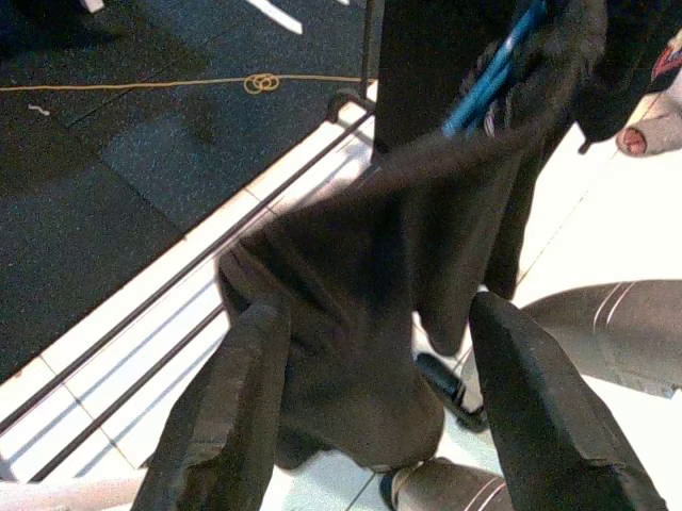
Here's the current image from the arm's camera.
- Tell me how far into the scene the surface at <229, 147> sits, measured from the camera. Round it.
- It's 106 cm away.
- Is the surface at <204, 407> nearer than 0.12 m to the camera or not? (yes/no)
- Yes
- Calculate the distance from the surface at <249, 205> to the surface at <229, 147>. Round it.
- Close to 17 cm.
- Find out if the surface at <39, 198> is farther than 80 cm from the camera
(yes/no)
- Yes
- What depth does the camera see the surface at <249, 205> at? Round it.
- The camera is 101 cm from the surface at <249, 205>.
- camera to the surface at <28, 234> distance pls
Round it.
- Around 93 cm.
